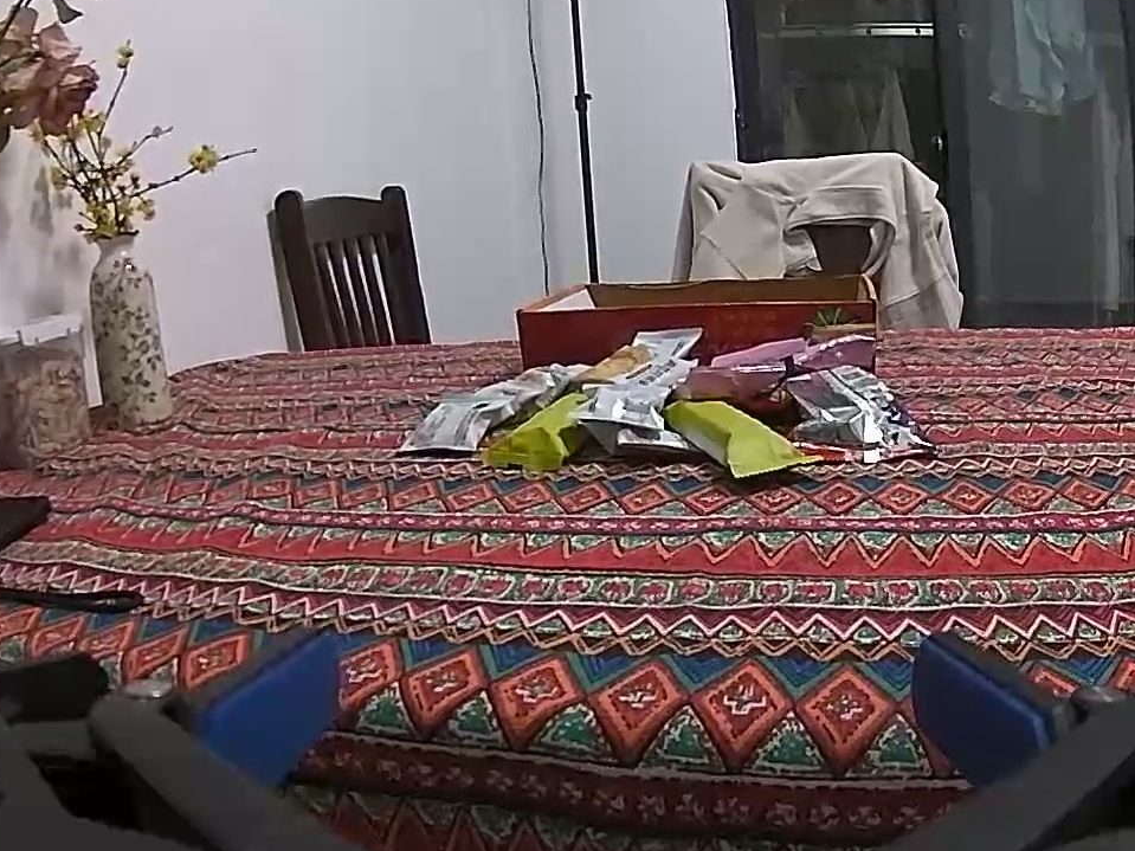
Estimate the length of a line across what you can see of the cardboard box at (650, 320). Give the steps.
Actual size ≈ 32.6 cm
Endpoints: (517, 326), (876, 312)
Size in pixels = √((876 - 517)² + (326 - 312)²) = 359 px
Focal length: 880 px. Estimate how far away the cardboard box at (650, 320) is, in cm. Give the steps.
Distance = focal length × actual size / size in pixels = 880 × 32.6 / 359 = 79.9 cm
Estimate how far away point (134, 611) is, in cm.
38.0
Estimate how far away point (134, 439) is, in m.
0.723
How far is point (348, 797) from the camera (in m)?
0.293
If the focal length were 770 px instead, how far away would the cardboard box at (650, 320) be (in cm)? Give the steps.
Distance = focal length × actual size / size in pixels = 770 × 32.6 / 359 = 69.9 cm
